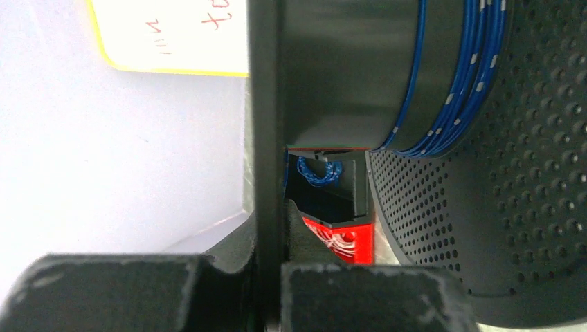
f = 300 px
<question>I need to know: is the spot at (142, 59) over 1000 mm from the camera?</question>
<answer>No.</answer>
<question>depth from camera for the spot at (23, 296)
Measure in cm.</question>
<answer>Maybe 3.2 cm.</answer>
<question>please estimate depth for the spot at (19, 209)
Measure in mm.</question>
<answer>The spot at (19, 209) sits about 463 mm away.</answer>
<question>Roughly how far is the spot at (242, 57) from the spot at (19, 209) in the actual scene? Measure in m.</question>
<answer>Somewhere around 0.422 m.</answer>
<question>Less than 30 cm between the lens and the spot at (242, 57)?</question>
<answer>No.</answer>
